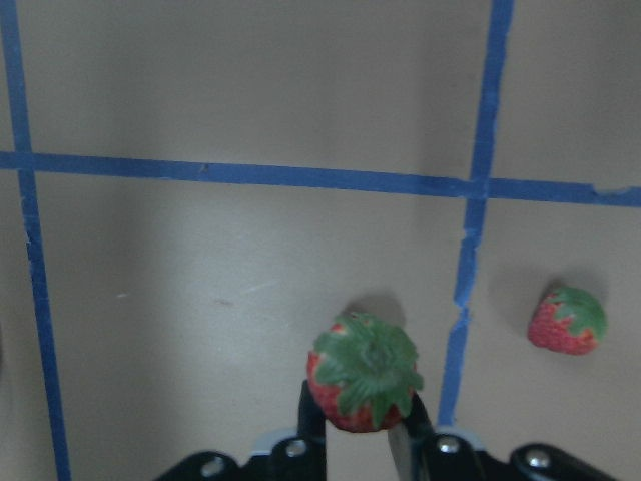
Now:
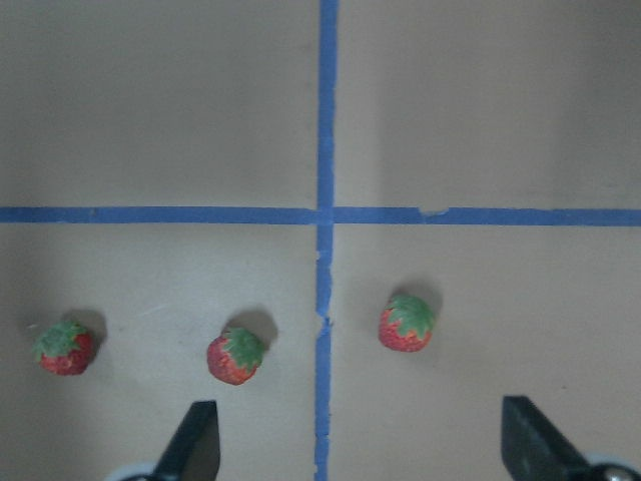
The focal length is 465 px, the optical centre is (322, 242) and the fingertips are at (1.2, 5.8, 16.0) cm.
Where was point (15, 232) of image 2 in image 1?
[112, 187]
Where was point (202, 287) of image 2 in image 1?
[322, 262]
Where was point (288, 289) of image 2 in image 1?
[423, 271]
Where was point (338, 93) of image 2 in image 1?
[511, 40]
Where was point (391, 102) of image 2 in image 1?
[577, 54]
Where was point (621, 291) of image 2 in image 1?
out of view
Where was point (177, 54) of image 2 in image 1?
out of view
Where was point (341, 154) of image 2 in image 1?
[506, 115]
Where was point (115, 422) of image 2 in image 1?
[206, 408]
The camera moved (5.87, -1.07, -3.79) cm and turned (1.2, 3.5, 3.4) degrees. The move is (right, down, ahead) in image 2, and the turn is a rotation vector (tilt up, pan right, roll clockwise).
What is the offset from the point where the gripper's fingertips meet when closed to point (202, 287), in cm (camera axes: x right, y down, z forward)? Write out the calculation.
Same point in image 1: (322, 262)
Lens distortion: small
Without the rotation = (322, 262) rotated by (-1.2, -3.5, -3.4) degrees = (295, 273)
Shift in x = 295 - 202 = 93 px
Pixels from centre = 295 - 322 = -27 px
Depth = (focal length × move right - pixels from centre × move ahead) / shift = (465 × 5.87 - (-27) × (-3.79)) / 93 = (2729.55 - 102.33) / 93 = 2627.22 / 93 = 28.2 cm
Right of the camera = (x - centre x) × depth / focal length = (202 - 322) × 28.2 / 465 = -7.3 cm
Down from the camera = (y - centre y) × depth / focal length = (287 - 242) × 28.2 / 465 = 2.7 cm
Offset = (right, down, depth) - fingertips = (-7.3, 2.7, 28.2) - (1.2, 5.8, 16.0) = (-8.5, -3.1, 12.2) cm
Would closing now pinch that exact spot? no
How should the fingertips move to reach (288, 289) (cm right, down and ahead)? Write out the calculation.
Same point in image 1: (423, 271)
Lens distortion: small
Without the rotation = (423, 271) rotated by (-1.2, -3.5, -3.4) degrees = (396, 275)
Shift in x = 396 - 288 = 108 px
Pixels from centre = 396 - 322 = 74 px
Depth = (focal length × move right - pixels from centre × move ahead) / shift = (465 × 5.87 - 74 × (-3.79)) / 108 = (2729.55 - (-280.46)) / 108 = 3010.01 / 108 = 27.9 cm
Right of the camera = (x - centre x) × depth / focal length = (288 - 322) × 27.9 / 465 = -2.0 cm
Down from the camera = (y - centre y) × depth / focal length = (289 - 242) × 27.9 / 465 = 2.8 cm
Offset = (right, down, depth) - fingertips = (-2.0, 2.8, 27.9) - (1.2, 5.8, 16.0) = (-3.2, -3.0, 11.9) cm
Would closing now pinch that exact spot? no
